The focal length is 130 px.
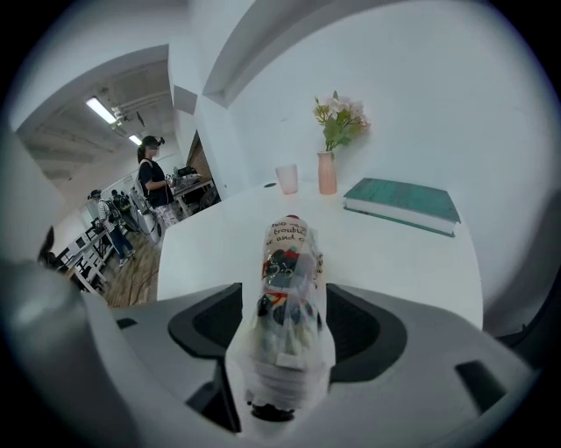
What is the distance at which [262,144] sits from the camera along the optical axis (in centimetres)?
69.9

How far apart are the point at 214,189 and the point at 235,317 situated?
81.41 inches

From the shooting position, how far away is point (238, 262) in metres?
0.229

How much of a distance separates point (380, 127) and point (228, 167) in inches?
38.51

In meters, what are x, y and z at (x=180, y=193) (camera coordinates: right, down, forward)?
(-1.666, -0.449, 1.853)

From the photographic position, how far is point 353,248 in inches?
7.92

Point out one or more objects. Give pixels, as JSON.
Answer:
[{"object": "umbrella", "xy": [289, 298]}]

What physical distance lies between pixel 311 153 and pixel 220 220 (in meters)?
0.431

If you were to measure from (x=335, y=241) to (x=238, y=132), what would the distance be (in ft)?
3.227

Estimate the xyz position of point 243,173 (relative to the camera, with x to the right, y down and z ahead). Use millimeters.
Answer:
(-308, -389, 1028)

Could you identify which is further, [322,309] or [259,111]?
[259,111]

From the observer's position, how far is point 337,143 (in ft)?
1.050

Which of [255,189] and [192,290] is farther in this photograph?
[255,189]

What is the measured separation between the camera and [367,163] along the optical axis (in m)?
0.350

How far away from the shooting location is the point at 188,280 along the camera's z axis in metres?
0.208

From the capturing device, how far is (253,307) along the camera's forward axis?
15.2cm

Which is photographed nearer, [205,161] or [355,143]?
[355,143]

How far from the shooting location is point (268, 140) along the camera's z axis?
25.26 inches
